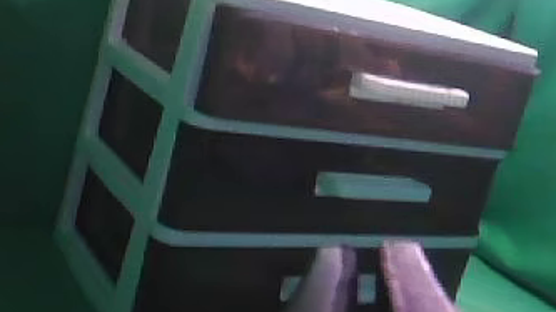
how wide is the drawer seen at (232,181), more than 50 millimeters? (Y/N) Y.
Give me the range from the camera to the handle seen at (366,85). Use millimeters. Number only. 627
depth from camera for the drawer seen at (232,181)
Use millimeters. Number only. 611
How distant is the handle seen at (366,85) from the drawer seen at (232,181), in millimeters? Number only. 123
